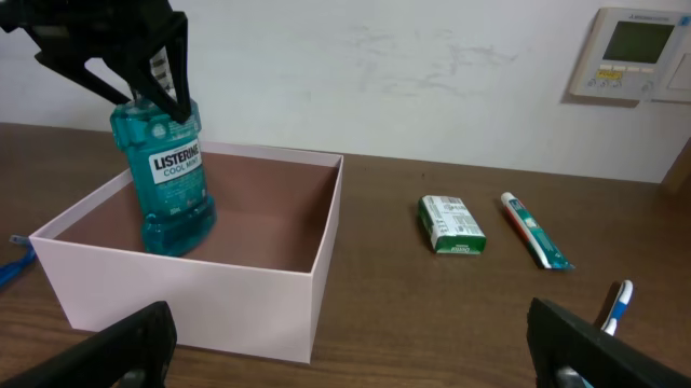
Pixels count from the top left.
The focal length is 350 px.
[request] After going 130 millimetres forward, am I still short of the teal mouthwash bottle at pixel (157, 140)? (yes/no)
[reply] Yes.
[request] How far does the arm still need to advance before the fingertips are even with the teal Colgate toothpaste tube at pixel (543, 248) in mm?
[reply] 266 millimetres.
[request] how much left or right till im lined up with the teal Colgate toothpaste tube at pixel (543, 248)
(Unit: mm)
[reply] 229 millimetres to the right.
[request] Please report the left/right offset of the teal mouthwash bottle at pixel (157, 140) from the gripper. (Unit: mm)
[reply] 144 millimetres to the left.
